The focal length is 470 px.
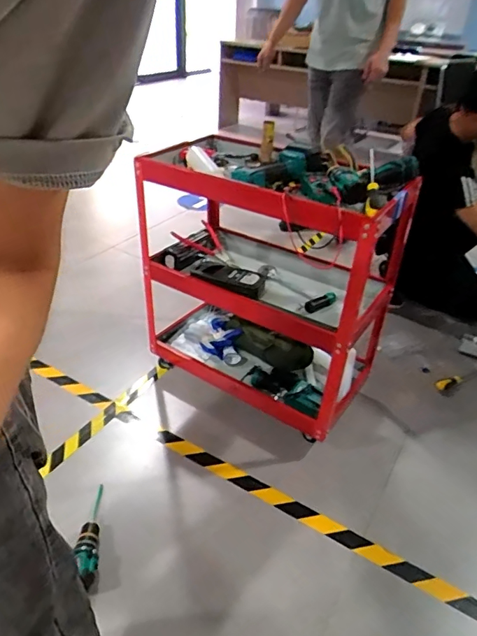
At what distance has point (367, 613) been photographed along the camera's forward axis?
1.01 metres

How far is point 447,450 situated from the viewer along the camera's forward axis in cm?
127.9

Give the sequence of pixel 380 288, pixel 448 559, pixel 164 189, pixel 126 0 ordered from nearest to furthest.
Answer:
pixel 126 0, pixel 448 559, pixel 380 288, pixel 164 189

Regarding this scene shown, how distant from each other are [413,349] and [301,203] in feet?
2.83

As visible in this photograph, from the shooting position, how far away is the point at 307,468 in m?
1.33

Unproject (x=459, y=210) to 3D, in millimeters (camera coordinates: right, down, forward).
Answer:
(761, -369, 1619)

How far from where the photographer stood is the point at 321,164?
1.25 meters

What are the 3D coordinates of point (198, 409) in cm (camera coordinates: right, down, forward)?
(-12.1, 28.2, 144.4)

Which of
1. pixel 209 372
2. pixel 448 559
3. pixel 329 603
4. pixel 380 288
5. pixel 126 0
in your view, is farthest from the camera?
pixel 209 372

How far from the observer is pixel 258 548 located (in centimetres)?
110.2

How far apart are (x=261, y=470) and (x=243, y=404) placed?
193mm

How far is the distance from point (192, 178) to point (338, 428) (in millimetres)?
802

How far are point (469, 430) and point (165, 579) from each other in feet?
3.03

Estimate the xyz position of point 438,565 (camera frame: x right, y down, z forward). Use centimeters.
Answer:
(48.7, 60.1, 114.4)

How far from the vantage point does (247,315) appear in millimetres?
1255

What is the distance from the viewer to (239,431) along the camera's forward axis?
1379mm

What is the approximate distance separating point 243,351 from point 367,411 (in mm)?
444

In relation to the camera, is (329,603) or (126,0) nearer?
(126,0)

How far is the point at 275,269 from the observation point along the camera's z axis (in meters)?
1.45

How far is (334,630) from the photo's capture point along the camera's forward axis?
0.99 metres

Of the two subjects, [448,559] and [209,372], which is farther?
[209,372]

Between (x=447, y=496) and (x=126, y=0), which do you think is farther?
(x=447, y=496)

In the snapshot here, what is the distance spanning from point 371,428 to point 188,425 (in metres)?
0.54
